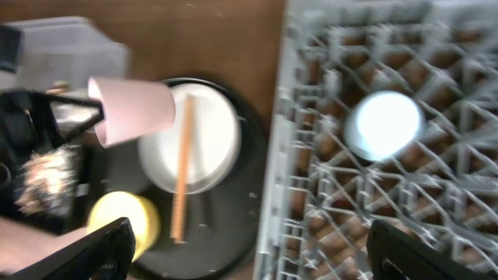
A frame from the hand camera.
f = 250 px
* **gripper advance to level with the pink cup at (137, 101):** 258mm.
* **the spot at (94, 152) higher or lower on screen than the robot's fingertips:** Higher.
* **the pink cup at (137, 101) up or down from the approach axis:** Down.
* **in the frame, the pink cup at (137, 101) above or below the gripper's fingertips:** Above.
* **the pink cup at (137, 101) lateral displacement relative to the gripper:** 150mm to the left.
